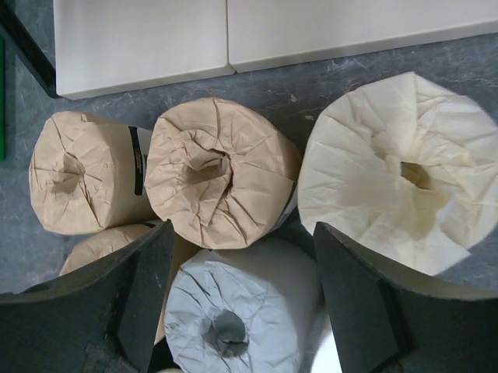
Q1. Which lies at a smaller distance from the gripper's fingertips, the tan paper-wrapped paper towel roll near x=87, y=167 or the white roll near x=243, y=307?
[A] the white roll
[B] the tan paper-wrapped paper towel roll
A1. A

Q2. Is the straight-line distance from the robot's fingertips to the printed tan roll near x=223, y=169 more than 5.1 cm?
[A] Yes
[B] No
A2. A

